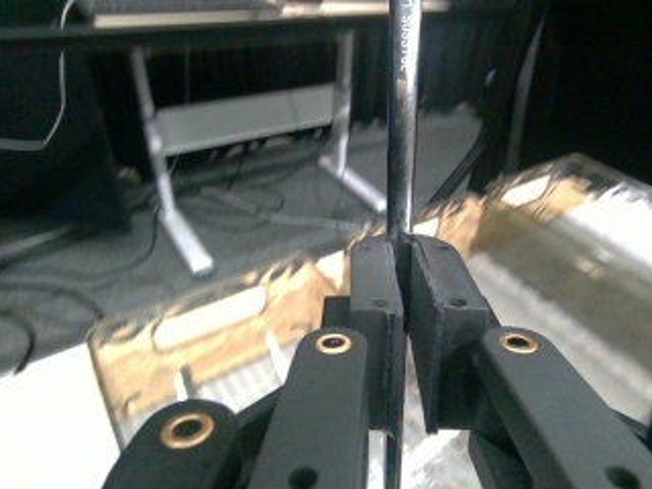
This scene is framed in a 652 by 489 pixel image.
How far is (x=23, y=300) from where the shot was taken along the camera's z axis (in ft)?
4.333

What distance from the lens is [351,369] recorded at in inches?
2.47

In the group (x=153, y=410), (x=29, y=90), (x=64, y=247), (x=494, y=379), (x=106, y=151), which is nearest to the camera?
(x=494, y=379)

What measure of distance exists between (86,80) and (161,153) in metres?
0.402

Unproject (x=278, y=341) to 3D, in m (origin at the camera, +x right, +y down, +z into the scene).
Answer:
(-0.038, 0.078, 0.361)

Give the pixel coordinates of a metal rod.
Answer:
[400,113]

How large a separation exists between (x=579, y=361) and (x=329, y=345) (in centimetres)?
35.9

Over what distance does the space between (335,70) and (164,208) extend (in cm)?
91.6

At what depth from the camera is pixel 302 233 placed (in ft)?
5.284

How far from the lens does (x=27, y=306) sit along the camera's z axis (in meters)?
1.303

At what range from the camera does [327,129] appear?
2.048 metres

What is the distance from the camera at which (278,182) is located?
1.874m

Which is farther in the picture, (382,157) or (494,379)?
(382,157)

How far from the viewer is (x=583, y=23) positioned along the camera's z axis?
0.732 meters

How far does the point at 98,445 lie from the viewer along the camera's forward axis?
1.000 feet

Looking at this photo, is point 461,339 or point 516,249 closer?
point 461,339

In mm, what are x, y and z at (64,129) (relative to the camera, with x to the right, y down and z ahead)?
(-668, -295, 1179)

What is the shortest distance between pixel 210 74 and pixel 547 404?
183.6cm
